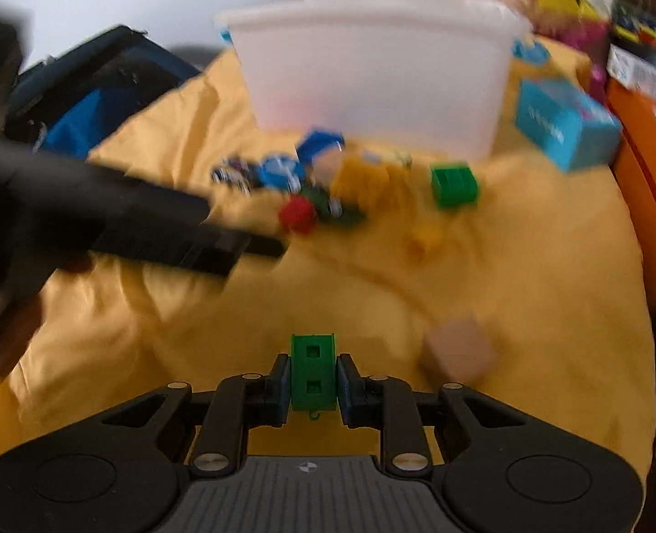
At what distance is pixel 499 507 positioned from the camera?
0.132 feet

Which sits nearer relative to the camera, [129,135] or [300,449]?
[300,449]

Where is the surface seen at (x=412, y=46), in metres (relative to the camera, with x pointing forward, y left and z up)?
(0.215, -0.066, 0.169)

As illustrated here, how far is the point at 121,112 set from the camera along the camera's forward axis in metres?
0.64

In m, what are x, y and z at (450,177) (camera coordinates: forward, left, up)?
(0.243, -0.094, 0.069)

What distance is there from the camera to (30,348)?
0.635 feet

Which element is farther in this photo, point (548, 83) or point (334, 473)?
point (548, 83)

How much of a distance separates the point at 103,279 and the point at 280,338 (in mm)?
157

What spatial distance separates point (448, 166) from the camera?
246 mm

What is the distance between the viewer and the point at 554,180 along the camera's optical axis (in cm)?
25.9

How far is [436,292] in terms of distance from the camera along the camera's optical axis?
0.647ft

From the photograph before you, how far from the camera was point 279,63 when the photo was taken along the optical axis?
0.27 m

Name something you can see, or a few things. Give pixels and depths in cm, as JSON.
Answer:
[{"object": "green brick", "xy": [314, 373], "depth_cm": 13.0}, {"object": "dark blue bag", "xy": [90, 101], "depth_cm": 54.1}, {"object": "yellow blanket", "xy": [522, 269], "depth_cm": 19.9}]

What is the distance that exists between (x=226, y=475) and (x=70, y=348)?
0.23m

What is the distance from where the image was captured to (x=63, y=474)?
0.04m

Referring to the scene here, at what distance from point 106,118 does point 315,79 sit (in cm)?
56.7

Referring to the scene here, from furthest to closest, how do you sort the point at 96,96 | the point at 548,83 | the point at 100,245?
the point at 96,96 → the point at 548,83 → the point at 100,245

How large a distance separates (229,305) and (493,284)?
0.553ft
